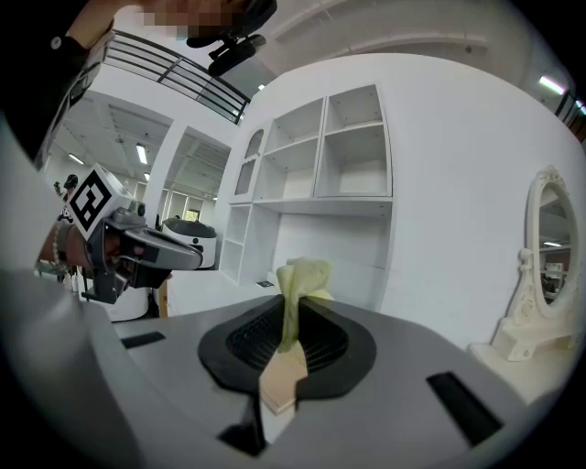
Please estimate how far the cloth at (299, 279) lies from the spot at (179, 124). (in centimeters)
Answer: 246.7 cm.
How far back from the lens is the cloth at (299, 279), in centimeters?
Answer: 10.3 cm.
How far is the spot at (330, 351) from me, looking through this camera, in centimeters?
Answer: 6.2 cm.
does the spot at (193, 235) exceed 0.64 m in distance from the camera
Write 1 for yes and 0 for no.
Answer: 1
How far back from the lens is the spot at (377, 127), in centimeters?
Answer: 41.4 cm.
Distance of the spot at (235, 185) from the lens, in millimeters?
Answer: 943 mm.
